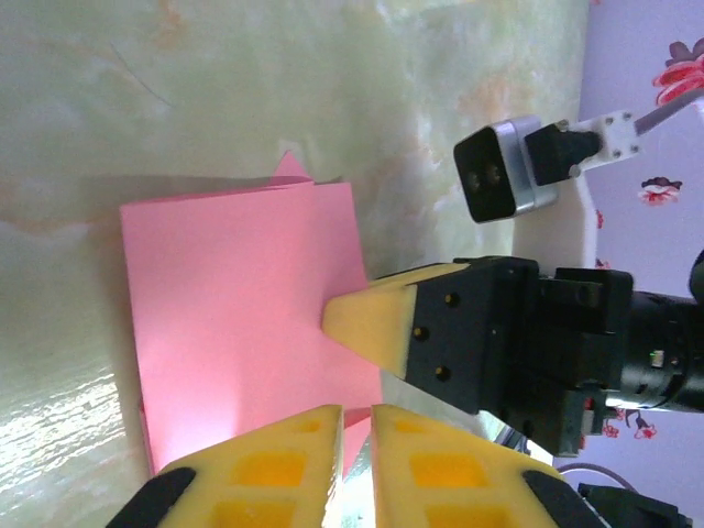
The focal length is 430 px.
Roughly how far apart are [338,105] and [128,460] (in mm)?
145

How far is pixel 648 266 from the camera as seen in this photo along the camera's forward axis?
1.883 ft

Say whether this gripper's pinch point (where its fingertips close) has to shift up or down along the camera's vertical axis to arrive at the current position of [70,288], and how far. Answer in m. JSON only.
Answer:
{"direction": "up", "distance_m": 0.024}

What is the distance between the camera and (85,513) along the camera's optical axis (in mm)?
115

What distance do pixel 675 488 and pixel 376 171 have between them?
27.54 inches

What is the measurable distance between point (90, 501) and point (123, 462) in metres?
0.011

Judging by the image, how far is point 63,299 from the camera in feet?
0.342

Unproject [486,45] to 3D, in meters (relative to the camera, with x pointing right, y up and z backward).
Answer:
(0.090, 0.146, -0.287)

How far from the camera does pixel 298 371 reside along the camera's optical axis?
0.169 metres

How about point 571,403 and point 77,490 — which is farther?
point 571,403

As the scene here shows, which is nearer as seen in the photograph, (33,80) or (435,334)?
(33,80)

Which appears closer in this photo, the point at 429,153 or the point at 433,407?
the point at 429,153

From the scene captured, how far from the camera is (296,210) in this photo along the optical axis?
16.2cm

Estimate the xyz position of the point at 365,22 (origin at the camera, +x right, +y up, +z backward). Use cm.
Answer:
(0.6, 10.3, -18.3)

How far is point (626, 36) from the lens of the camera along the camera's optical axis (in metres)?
0.539

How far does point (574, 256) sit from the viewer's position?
0.179m

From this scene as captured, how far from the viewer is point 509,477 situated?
6.2 centimetres

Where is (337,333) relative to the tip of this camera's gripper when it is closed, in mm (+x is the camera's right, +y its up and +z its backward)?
(-7, 2, -77)

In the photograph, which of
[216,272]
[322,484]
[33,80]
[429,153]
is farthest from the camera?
[429,153]

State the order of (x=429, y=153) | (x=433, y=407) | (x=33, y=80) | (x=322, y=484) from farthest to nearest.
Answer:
(x=433, y=407)
(x=429, y=153)
(x=33, y=80)
(x=322, y=484)

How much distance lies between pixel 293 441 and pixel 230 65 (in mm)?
113

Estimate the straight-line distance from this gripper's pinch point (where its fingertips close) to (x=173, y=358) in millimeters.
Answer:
63

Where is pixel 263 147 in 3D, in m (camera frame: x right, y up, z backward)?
(-0.030, 0.040, -0.148)

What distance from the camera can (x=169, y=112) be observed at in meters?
0.120

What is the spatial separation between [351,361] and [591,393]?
92 mm

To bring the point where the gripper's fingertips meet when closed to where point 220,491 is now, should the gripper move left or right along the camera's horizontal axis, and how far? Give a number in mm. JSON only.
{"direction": "left", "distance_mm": 19}

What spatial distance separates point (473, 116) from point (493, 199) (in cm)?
11.5
